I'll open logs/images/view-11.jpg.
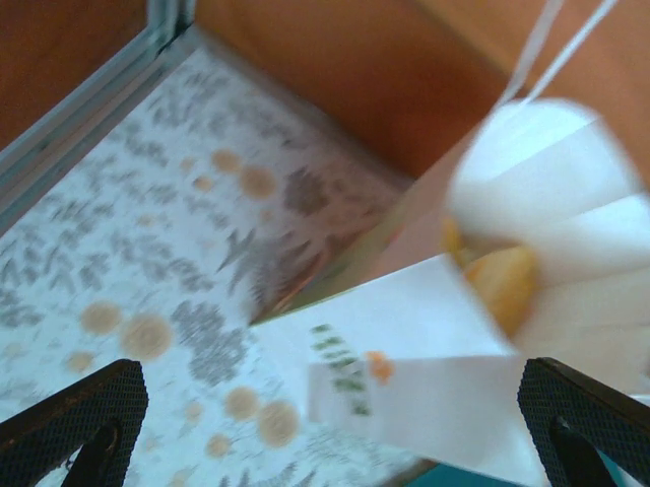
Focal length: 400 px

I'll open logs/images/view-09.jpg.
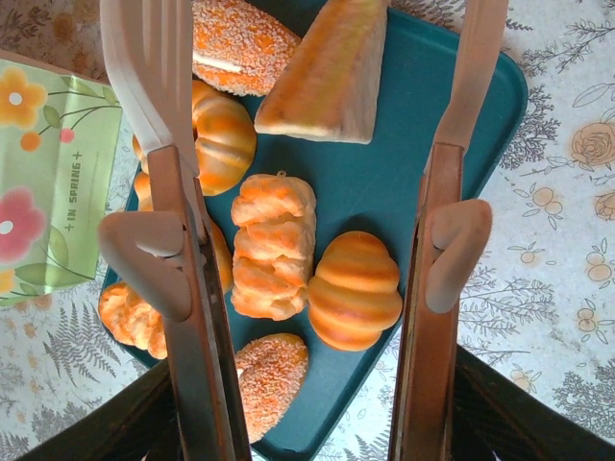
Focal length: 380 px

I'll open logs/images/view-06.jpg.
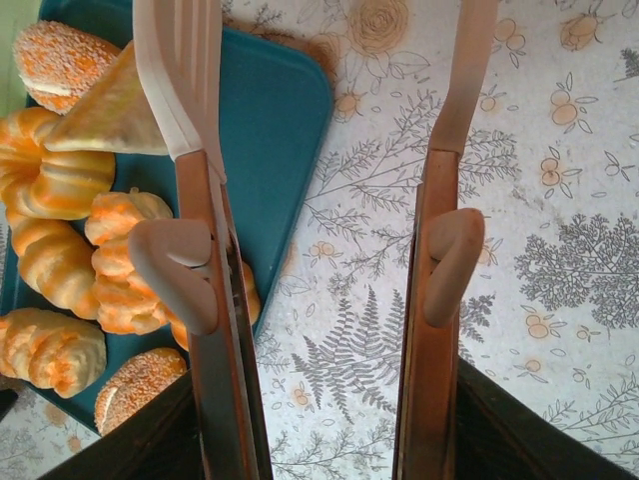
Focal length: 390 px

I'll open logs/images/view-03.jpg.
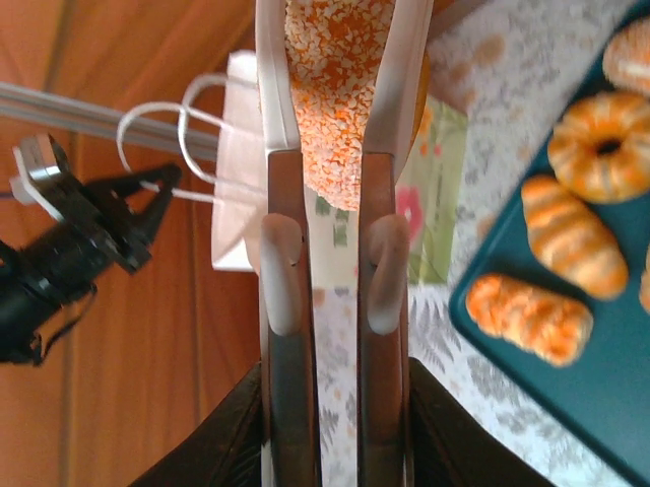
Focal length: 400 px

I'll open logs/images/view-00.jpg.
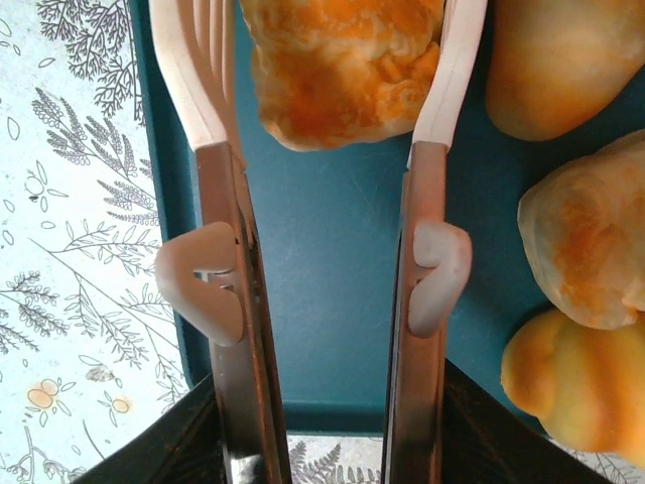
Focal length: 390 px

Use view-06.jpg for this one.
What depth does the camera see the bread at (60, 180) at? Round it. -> Looks like 29 cm.
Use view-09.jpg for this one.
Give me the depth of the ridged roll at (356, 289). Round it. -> About 25 cm.
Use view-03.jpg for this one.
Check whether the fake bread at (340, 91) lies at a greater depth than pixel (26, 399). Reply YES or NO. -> NO
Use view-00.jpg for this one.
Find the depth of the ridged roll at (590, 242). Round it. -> Close to 12 cm.
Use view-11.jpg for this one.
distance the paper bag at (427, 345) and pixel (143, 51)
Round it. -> Roughly 47 cm.
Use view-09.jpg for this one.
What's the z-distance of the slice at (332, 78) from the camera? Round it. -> Around 20 cm.
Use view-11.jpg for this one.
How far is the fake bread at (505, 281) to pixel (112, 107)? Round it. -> Estimated: 42 cm.
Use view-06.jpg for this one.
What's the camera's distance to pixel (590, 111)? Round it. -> Approximately 22 cm.
